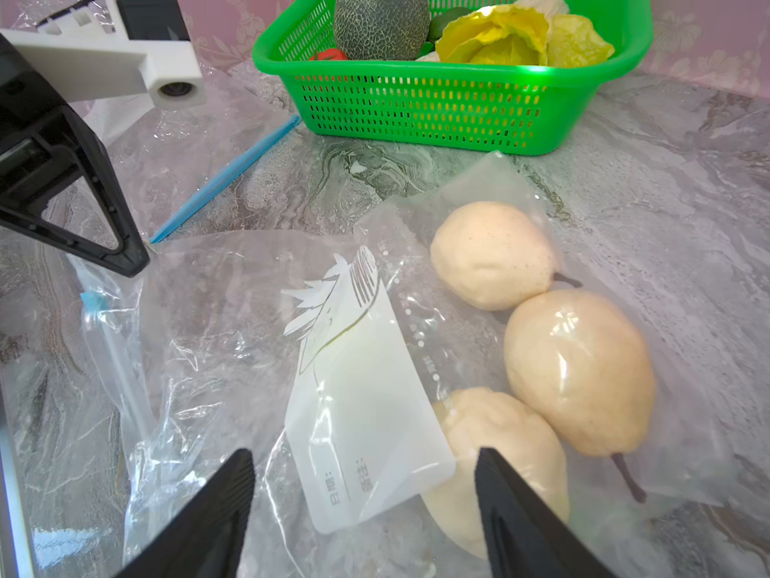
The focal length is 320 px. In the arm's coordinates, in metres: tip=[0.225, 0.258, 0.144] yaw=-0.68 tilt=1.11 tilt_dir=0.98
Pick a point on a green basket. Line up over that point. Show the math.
Green basket: at (478, 107)
Spot straight below the gripper: (400, 507)
Gap right in the image: about 0.096 m
Gap up in the image: about 0.287 m
Image right, in the arm's axes = (cos(yaw), sin(yaw)) = (cos(-0.68), sin(-0.68)) = (0.778, -0.629)
Image up, in the arm's axes = (-sin(yaw), cos(yaw)) = (0.629, 0.778)
Move = gap right * image right + gap up * image up = 0.096 * (0.778, -0.629) + 0.287 * (0.629, 0.778) = (0.255, 0.163) m
Goal = tip + move = (0.225, 0.258) + (0.255, 0.163) = (0.480, 0.421) m
Length of the move = sqrt(0.255^2 + 0.163^2) = 0.303 m
Lined up to begin with (within 0.02 m)? 0.303 >= 0.02, so no
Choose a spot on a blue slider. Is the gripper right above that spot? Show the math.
Blue slider: at (234, 169)
Spot straight below the gripper: (400, 507)
Gap right in the image: about -0.184 m
Gap up in the image: about 0.327 m
Image right, in the arm's axes = (cos(yaw), sin(yaw)) = (cos(-0.68), sin(-0.68)) = (0.778, -0.629)
Image up, in the arm's axes = (-sin(yaw), cos(yaw)) = (0.629, 0.778)
Move = gap right * image right + gap up * image up = -0.184 * (0.778, -0.629) + 0.327 * (0.629, 0.778) = (0.063, 0.370) m
Goal = tip + move = (0.225, 0.258) + (0.063, 0.370) = (0.288, 0.628) m
Length of the move = sqrt(0.063^2 + 0.370^2) = 0.375 m
Lined up (within 0.02 m)? 0.375 >= 0.02, so no
